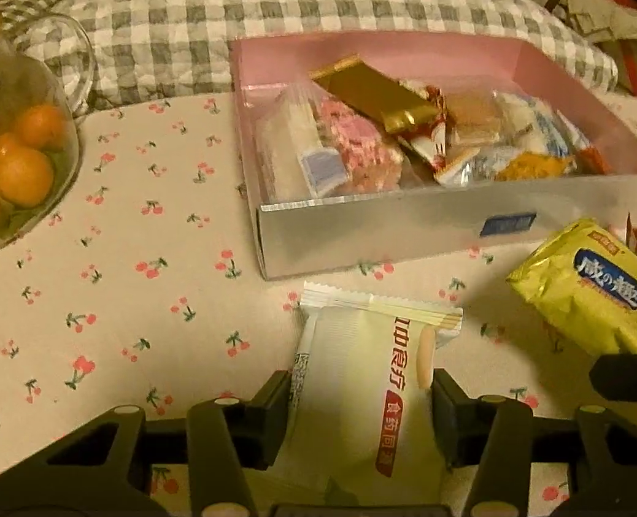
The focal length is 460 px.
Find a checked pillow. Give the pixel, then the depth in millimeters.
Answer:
[302,5], 328 millimeters

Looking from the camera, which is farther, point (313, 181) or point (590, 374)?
point (313, 181)

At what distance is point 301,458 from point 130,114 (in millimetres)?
286

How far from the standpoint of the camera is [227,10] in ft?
1.045

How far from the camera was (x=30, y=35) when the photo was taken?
29.5 centimetres

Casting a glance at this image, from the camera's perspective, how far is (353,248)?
210 mm

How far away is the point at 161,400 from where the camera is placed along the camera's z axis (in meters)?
0.177

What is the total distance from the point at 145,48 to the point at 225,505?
0.336 metres

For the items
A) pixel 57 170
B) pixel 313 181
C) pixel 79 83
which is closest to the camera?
pixel 313 181

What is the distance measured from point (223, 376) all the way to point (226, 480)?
0.120 m

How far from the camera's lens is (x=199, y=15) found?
0.314 m

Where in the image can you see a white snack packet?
(369,392)

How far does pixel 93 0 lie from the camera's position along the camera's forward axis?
1.040 feet

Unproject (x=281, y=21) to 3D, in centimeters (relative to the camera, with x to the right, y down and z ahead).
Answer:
(-3.2, -18.6, 32.4)

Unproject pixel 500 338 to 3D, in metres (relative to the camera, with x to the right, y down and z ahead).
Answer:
(0.082, 0.036, 0.193)

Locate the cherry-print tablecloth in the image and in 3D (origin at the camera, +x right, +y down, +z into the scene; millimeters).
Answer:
(56, 325), at (-132, 32, 200)

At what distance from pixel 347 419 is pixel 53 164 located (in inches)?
9.36

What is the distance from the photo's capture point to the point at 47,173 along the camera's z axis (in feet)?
0.802

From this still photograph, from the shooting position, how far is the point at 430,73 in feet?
1.166
